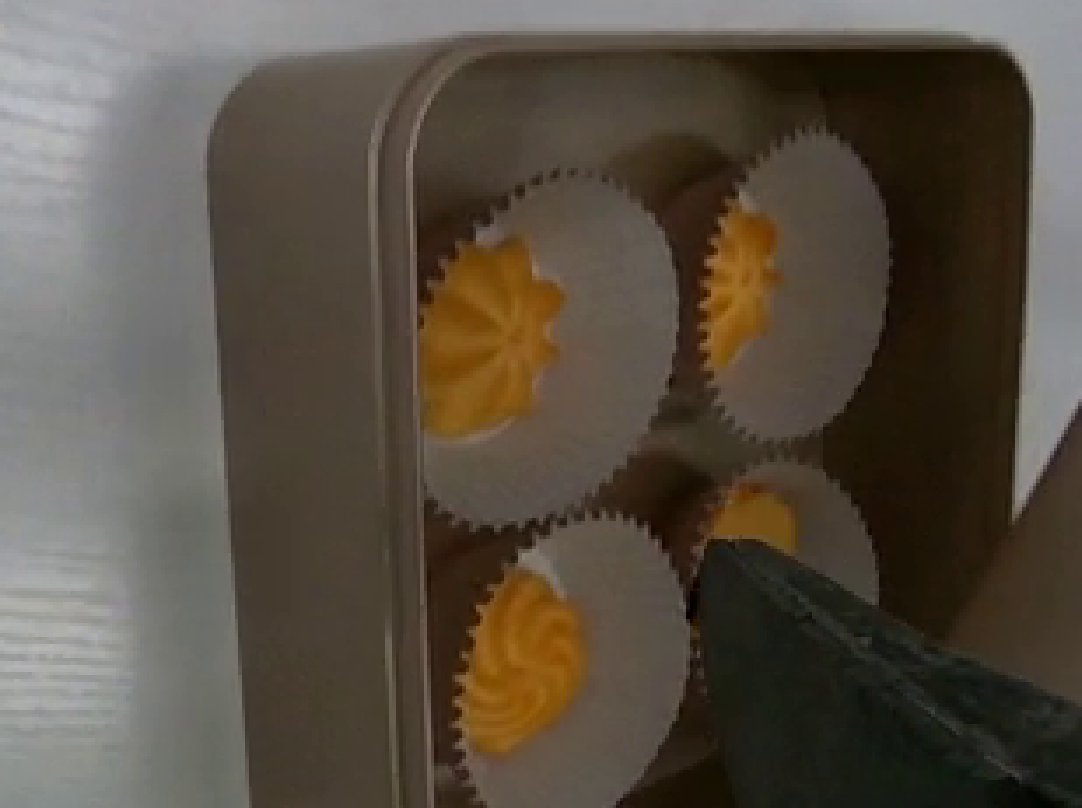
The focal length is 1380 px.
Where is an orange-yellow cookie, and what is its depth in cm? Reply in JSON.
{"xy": [491, 309], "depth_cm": 28.5}
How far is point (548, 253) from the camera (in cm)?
29.4
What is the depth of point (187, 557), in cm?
26.6
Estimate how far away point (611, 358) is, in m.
0.304
